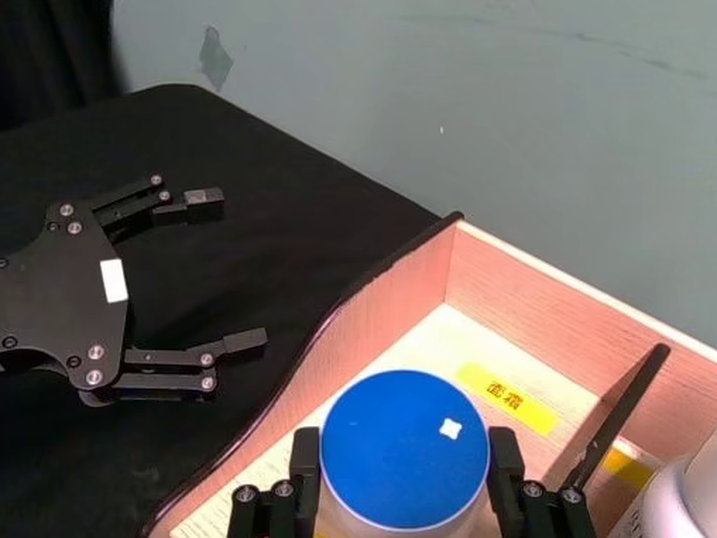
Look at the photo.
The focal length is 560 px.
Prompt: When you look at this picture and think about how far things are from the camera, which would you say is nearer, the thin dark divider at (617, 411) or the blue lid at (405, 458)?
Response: blue lid

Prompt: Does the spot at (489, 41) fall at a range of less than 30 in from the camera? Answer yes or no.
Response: yes

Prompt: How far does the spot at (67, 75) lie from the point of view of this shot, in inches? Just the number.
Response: 30.4

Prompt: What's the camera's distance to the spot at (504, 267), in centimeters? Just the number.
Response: 25.9

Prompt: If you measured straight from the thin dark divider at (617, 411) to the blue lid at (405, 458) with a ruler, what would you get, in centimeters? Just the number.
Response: 9.0

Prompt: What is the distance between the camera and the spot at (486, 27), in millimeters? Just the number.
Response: 392

